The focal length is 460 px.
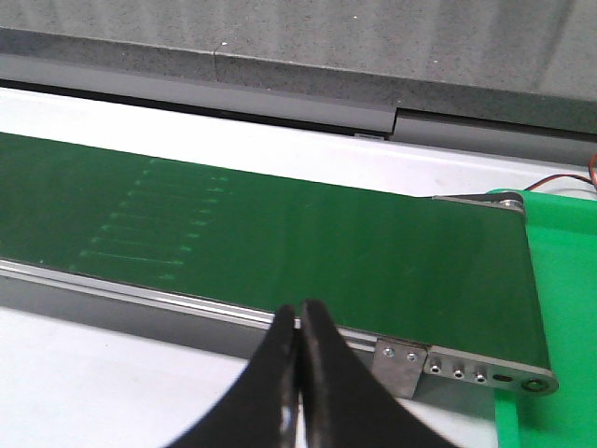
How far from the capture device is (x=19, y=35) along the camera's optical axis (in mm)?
591

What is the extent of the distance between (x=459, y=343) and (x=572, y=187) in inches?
12.66

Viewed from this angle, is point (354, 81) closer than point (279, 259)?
No

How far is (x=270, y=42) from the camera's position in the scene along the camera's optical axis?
570mm

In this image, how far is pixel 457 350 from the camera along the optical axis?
299 mm

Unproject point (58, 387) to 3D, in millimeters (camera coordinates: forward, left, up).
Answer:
(344, 176, -129)

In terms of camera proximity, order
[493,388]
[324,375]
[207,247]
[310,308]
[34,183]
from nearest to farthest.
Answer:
[324,375] < [310,308] < [493,388] < [207,247] < [34,183]

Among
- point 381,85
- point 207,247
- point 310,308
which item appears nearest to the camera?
point 310,308

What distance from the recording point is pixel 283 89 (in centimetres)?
55.6

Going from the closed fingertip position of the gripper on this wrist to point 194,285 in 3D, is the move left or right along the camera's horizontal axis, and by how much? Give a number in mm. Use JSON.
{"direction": "left", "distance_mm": 77}

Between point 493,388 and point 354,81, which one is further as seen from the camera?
point 354,81

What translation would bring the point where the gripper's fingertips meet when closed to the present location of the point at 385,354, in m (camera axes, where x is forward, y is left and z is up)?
(0.194, -0.058, -0.063)

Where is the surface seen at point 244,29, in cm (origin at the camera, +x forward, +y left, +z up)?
(59.6, 6.5, 23.7)

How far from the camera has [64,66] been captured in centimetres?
61.3

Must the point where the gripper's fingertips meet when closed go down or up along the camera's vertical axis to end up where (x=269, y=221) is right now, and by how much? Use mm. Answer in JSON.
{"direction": "up", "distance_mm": 25}

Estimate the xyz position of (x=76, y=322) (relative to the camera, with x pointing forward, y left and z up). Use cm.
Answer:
(38.6, 18.3, -9.1)

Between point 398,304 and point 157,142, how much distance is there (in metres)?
0.383

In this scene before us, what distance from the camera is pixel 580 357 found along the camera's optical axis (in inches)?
14.54

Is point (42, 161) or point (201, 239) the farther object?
point (42, 161)

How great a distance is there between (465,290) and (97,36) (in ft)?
1.698

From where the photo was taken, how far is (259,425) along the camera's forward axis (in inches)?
2.57

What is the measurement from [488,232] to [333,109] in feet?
0.897

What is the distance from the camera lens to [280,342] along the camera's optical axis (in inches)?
3.58

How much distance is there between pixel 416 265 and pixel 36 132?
1.655 feet

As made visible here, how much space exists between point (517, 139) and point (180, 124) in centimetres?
42.0

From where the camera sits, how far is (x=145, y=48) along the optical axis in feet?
1.843

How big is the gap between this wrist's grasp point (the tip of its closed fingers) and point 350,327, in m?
0.203
